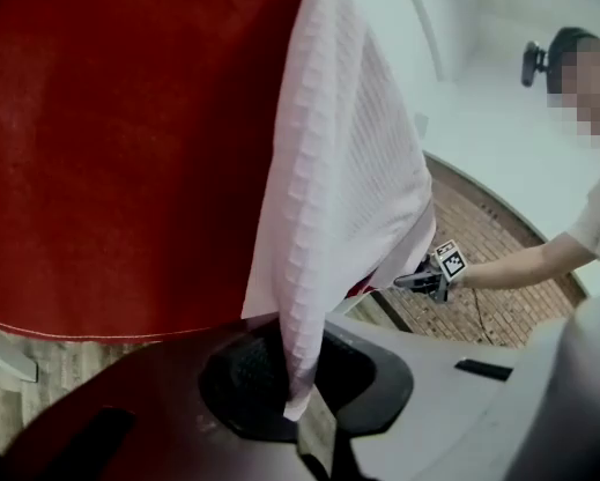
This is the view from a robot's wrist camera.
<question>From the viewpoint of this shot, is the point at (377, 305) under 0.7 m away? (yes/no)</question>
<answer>no</answer>
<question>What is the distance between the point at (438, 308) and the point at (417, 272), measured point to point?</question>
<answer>about 1.34 m</answer>
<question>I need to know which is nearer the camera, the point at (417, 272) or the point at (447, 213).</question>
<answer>the point at (417, 272)</answer>
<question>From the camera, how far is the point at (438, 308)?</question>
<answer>about 1.30 m</answer>
